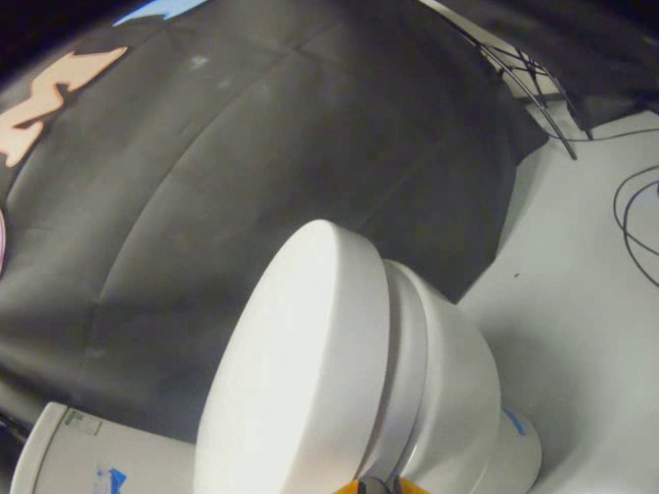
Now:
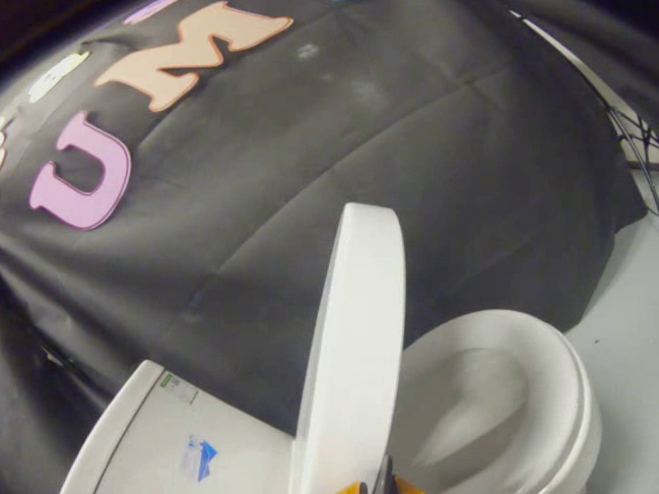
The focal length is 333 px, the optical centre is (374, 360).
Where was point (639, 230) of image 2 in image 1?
[541, 156]
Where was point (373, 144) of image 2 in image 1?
[206, 133]
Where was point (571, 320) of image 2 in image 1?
[482, 262]
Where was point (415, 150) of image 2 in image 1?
[250, 126]
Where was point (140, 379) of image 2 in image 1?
[46, 421]
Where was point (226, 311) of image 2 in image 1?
[121, 336]
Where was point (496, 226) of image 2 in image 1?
[358, 179]
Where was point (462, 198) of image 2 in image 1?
[311, 160]
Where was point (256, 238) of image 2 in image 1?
[122, 257]
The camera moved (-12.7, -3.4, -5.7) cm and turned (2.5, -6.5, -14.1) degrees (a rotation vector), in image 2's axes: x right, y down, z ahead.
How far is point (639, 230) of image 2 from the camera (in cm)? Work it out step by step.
Same point in image 1: (541, 156)
Lens distortion: too large to triangulate
Estimated depth ~ 75.7 cm
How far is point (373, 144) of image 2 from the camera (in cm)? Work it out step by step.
Same point in image 1: (206, 133)
Lens distortion: too large to triangulate
Estimated depth ~ 49.0 cm
